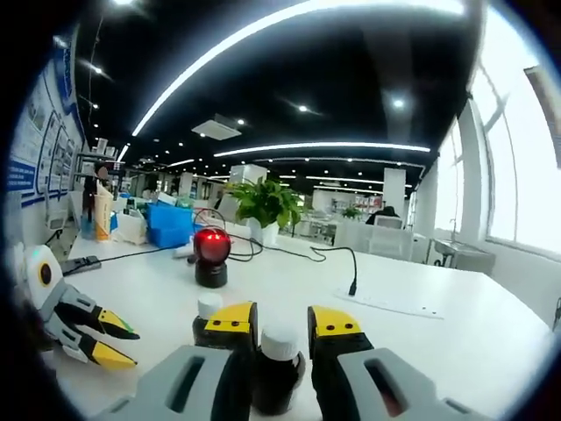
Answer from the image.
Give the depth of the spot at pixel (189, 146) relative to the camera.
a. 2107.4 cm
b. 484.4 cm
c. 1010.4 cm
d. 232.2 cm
b
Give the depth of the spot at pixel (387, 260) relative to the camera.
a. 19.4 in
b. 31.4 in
b
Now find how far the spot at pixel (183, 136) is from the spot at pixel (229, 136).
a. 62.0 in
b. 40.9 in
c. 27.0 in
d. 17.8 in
a
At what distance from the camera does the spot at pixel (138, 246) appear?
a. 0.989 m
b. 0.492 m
b
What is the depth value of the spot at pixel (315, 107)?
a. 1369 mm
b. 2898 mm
b
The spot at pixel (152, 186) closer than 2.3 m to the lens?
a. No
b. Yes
a
